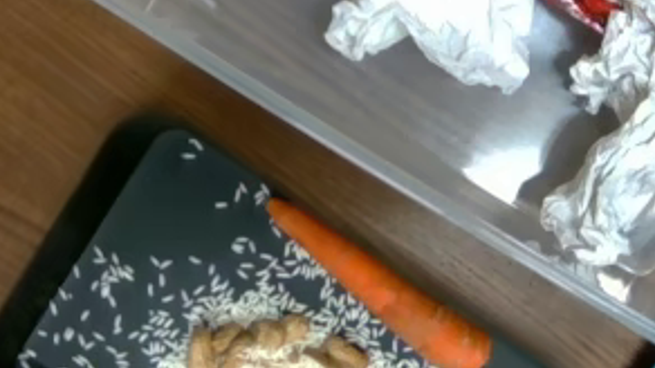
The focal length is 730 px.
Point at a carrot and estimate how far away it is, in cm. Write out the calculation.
Pixel: (438, 333)
Edge pixels: (282, 230), (483, 365)
Size in pixels = sqrt((483 - 282)^2 + (365 - 230)^2) = 242 px
Physical size ≈ 11.5 cm
Distance from the camera = focal length * physical size / size in pixels = 730 * 11.5 / 242 = 34.7 cm
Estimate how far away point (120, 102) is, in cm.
37.5
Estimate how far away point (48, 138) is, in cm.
37.8
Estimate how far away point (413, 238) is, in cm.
37.0
